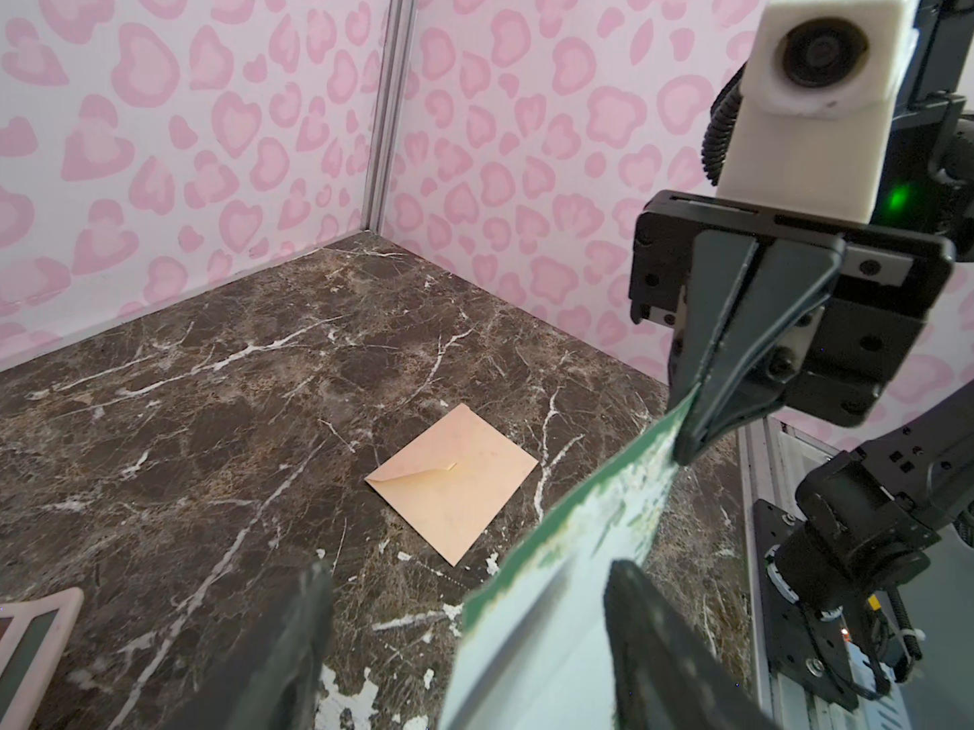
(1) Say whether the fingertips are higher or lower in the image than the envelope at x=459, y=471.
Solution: lower
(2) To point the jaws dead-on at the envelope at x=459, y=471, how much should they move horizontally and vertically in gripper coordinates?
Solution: 0.1 in to the left / 9.9 in down
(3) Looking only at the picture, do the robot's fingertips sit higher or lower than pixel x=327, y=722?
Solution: higher
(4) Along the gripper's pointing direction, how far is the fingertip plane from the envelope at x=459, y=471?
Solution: 11.7 in
